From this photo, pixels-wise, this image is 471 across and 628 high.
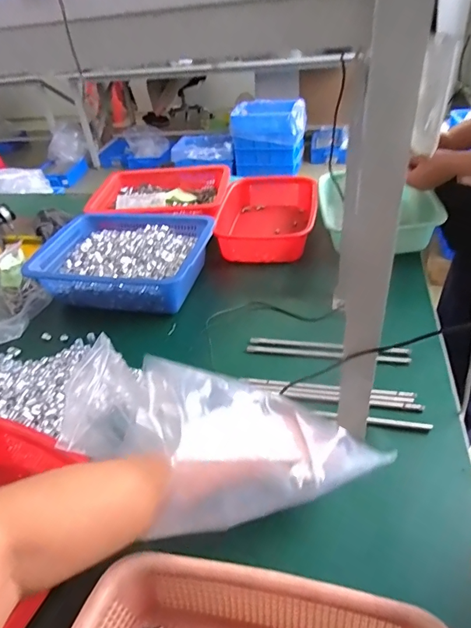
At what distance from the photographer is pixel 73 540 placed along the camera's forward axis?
0.33m

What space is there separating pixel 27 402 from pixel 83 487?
1.060 feet

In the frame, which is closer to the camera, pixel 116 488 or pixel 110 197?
pixel 116 488

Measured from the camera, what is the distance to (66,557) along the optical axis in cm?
32.5

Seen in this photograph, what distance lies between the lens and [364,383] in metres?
0.43

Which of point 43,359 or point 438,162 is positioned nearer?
point 43,359

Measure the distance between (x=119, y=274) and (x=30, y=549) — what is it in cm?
53.5

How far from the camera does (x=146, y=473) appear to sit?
14.03 inches

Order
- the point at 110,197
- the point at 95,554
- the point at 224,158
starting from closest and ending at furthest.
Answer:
1. the point at 95,554
2. the point at 110,197
3. the point at 224,158

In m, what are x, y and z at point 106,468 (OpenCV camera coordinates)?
(-0.105, 0.126, 0.349)

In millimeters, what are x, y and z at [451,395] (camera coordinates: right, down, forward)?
(285, 108, 566)

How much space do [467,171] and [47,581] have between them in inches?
32.87

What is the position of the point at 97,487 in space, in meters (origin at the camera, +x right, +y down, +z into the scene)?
(-0.110, 0.138, 0.341)

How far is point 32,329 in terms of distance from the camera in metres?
0.76

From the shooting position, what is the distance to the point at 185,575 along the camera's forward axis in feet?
1.21

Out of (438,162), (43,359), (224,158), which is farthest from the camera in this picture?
(224,158)

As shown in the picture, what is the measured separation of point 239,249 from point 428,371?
427 millimetres

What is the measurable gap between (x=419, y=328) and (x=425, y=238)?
0.22 metres

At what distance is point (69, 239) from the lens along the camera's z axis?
0.87m

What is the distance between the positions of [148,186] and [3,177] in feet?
2.30

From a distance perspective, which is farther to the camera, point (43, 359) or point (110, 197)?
point (110, 197)

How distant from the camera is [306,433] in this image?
426 millimetres

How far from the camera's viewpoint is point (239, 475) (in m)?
0.39
